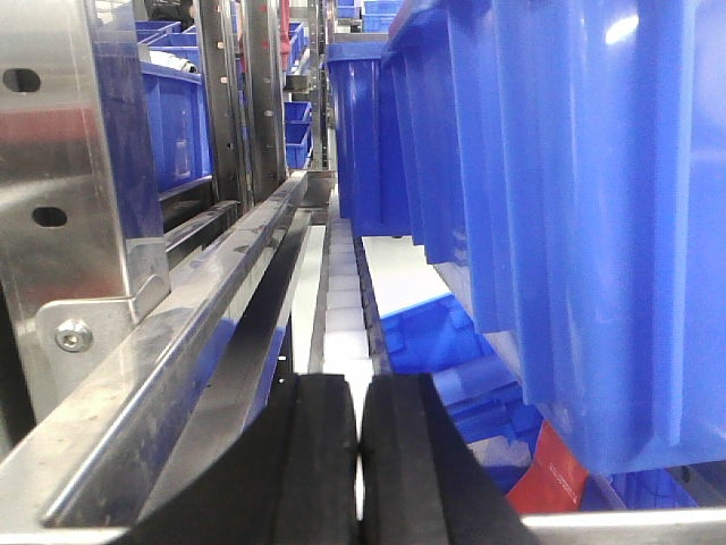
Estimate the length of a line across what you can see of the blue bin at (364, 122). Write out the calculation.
Actual span ≈ 18.9 cm
Opposite edges: (356, 43), (377, 234)
Span in pixels = √((377 - 356)² + (234 - 43)²) = 192 px
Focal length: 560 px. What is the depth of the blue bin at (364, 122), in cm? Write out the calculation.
Distance from the camera = focal length × actual span / span in pixels = 560 × 18.9 / 192 = 55.1 cm
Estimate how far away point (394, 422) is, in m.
0.090
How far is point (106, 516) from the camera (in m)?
0.195
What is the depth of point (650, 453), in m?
0.179
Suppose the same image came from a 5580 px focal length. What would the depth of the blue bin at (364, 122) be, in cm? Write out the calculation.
Distance from the camera = focal length × actual span / span in pixels = 5580 × 18.9 / 192 = 549.3 cm
